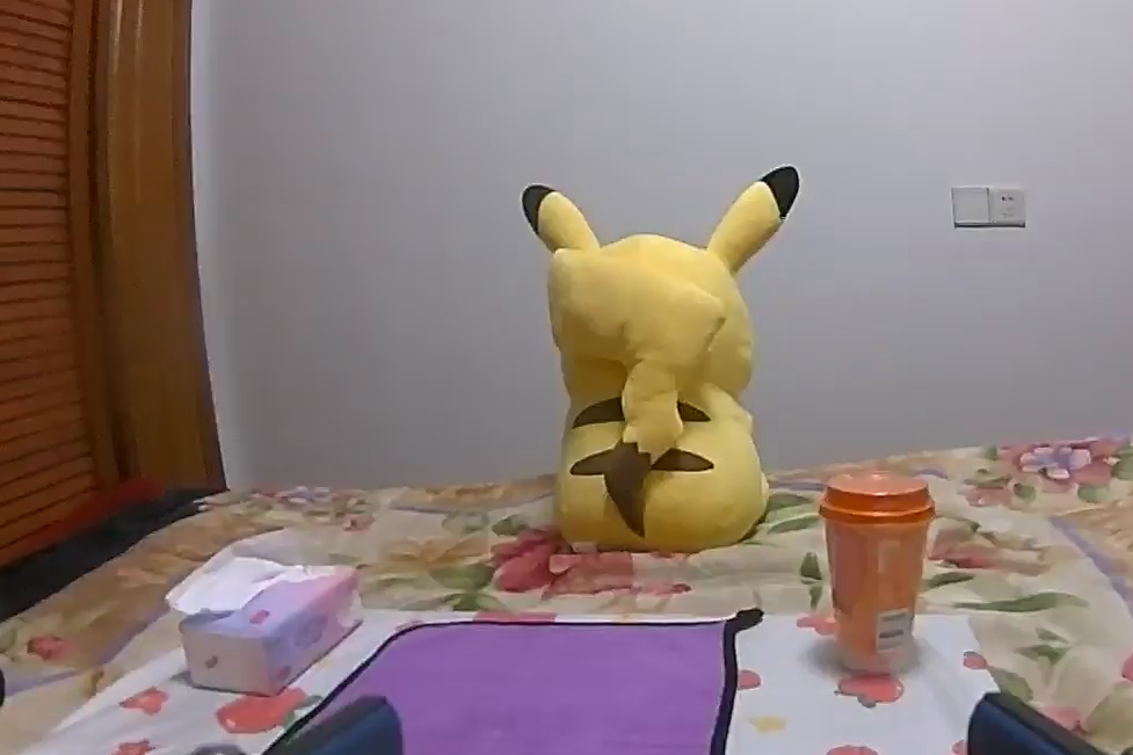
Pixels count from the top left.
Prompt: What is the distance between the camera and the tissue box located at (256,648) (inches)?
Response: 23.1 in

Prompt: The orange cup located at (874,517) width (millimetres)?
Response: 64 mm

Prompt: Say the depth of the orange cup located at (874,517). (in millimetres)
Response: 574 mm

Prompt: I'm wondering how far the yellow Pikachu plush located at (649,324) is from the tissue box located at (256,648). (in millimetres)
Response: 509 mm

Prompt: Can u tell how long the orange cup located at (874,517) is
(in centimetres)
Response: 14.2 cm

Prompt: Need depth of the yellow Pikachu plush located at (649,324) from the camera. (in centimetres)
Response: 88.4 cm

